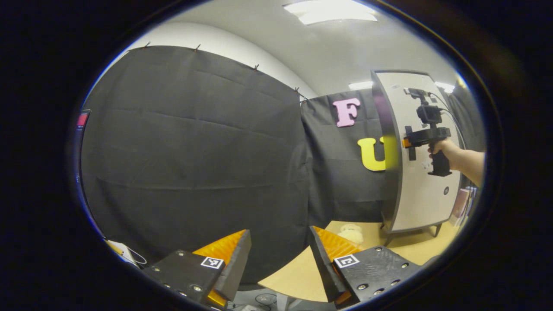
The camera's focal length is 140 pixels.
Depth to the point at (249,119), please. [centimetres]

88 centimetres

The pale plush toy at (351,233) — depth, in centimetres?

52 centimetres

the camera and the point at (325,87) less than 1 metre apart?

no

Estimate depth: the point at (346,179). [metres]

1.04 metres

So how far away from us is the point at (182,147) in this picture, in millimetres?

543 millimetres

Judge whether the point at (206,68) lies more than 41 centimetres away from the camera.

yes

